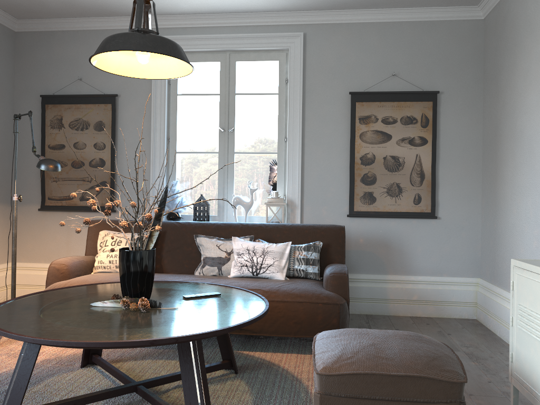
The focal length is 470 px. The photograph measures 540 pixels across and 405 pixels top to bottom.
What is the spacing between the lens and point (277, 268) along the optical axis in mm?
3387

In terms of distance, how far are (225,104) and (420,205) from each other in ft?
6.62

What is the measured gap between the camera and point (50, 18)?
4.52 metres

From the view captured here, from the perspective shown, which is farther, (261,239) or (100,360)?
(261,239)

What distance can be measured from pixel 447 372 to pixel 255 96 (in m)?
3.26

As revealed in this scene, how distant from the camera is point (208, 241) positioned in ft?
11.7

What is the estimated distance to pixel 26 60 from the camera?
4.64 meters

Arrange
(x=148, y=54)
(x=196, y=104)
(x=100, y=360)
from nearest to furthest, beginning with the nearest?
(x=148, y=54)
(x=100, y=360)
(x=196, y=104)

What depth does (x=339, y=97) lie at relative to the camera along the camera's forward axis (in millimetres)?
4291

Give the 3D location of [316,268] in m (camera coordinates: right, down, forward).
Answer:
(0.35, 0.52, 3.51)

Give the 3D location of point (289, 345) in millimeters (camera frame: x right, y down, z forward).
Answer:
(133, 1005, 3226)

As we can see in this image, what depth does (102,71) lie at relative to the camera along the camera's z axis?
4552 mm

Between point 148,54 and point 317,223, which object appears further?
point 317,223

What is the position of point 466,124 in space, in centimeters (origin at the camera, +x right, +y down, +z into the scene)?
(175, -67, 416)

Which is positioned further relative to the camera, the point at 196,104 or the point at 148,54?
the point at 196,104

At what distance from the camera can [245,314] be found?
2139 mm

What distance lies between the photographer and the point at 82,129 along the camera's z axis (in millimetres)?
4528

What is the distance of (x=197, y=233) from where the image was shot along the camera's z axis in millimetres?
3804

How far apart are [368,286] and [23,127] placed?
3673 mm

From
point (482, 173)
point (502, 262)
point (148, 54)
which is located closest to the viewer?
point (148, 54)

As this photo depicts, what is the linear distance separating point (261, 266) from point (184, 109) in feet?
6.25

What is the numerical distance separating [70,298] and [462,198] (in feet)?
10.8

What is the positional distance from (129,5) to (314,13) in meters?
1.67
